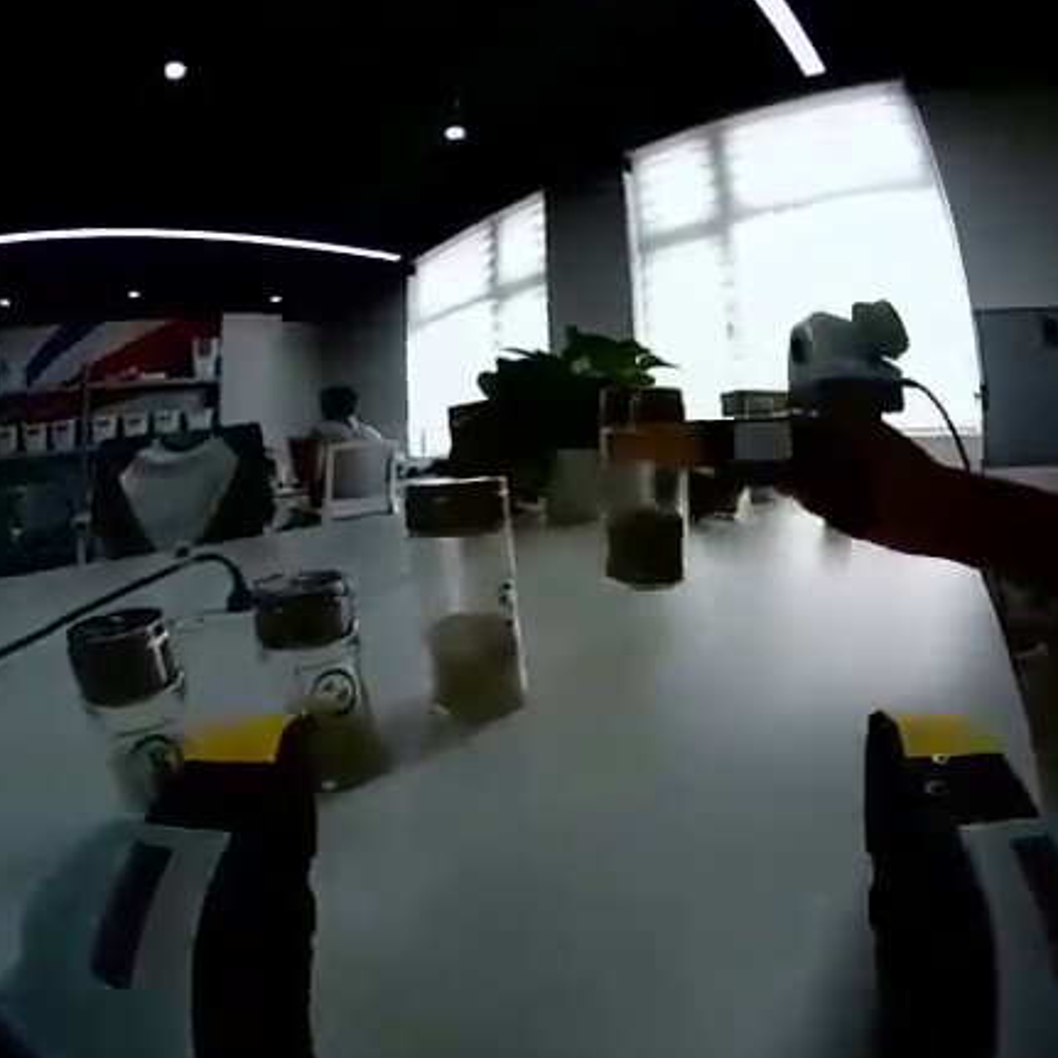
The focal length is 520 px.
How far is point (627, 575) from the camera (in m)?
0.31
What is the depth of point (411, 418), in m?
4.09
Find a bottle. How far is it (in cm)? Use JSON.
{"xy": [644, 492], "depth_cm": 30.2}
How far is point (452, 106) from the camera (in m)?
2.14
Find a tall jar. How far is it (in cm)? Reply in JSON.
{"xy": [460, 524], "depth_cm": 23.5}
